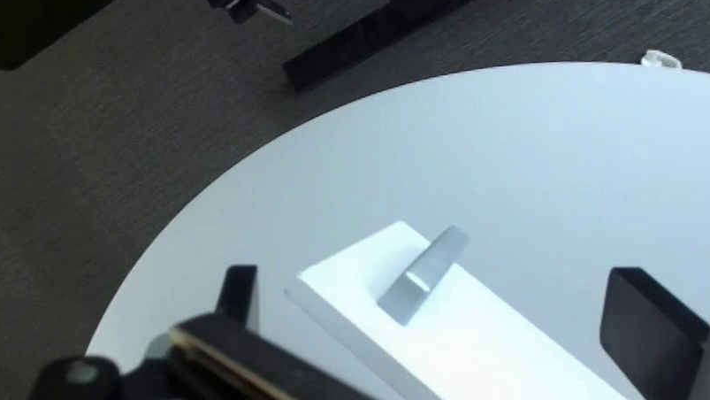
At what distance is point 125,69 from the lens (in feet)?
5.166

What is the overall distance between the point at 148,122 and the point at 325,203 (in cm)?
110.1

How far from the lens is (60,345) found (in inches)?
67.14

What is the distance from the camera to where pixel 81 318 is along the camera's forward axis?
1.682m

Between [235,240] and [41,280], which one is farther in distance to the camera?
[41,280]

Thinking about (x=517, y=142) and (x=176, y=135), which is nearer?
(x=517, y=142)

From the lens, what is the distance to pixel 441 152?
572 mm

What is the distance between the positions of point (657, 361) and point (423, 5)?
1136mm

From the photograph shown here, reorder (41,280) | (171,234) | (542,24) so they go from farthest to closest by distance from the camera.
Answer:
(41,280) > (542,24) > (171,234)

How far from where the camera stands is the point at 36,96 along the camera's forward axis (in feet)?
5.439

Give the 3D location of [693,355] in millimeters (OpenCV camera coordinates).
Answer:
(64, 30, 129)

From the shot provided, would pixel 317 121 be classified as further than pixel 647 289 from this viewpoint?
Yes

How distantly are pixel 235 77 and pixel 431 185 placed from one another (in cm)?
102.1

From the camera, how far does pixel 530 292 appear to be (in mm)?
566

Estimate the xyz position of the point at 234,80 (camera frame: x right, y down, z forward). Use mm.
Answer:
(-283, -279, 1502)

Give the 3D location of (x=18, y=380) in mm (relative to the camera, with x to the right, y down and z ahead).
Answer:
(-942, 506, 1754)

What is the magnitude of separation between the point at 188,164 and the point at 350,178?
1.044 meters

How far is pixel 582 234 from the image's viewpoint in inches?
21.66

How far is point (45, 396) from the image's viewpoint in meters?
0.093

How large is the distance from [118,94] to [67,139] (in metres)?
0.199

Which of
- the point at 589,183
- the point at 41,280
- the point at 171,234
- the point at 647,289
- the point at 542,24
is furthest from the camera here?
the point at 41,280

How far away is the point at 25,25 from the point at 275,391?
499mm

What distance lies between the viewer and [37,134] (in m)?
1.670
